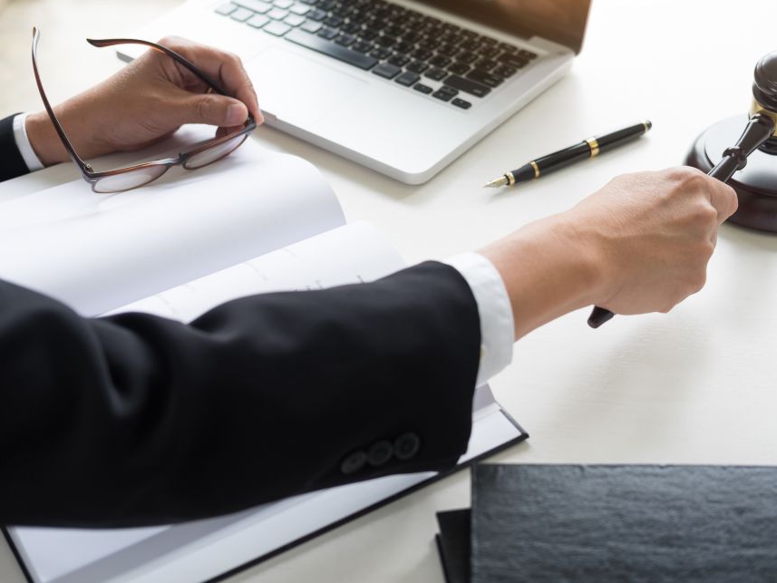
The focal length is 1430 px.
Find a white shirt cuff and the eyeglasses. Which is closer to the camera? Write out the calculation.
White shirt cuff: at (488, 312), depth ~ 77.6 cm
Eyeglasses: at (154, 166), depth ~ 96.8 cm
Compare the depths: 77.6 < 96.8
Closer to the camera: white shirt cuff
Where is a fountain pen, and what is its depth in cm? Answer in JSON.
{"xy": [570, 155], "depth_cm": 100.5}
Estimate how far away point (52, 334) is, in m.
0.701
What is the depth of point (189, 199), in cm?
91.6
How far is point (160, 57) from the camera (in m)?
1.002
